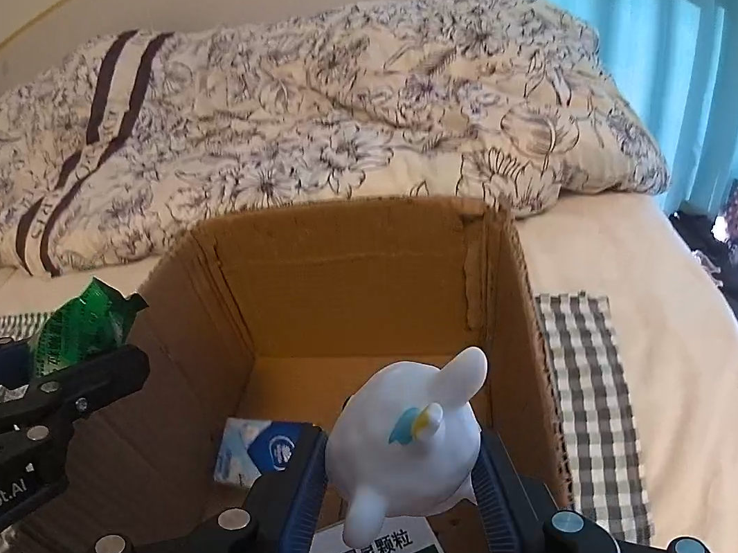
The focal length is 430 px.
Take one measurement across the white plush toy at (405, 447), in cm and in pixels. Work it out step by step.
Physical size ≈ 3.9 cm
Endpoints: (325, 467), (479, 430)
Size in pixels = sqrt((479 - 325)^2 + (467 - 430)^2) = 158 px
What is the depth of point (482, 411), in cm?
31.1
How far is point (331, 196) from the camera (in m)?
0.481
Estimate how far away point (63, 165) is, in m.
0.651
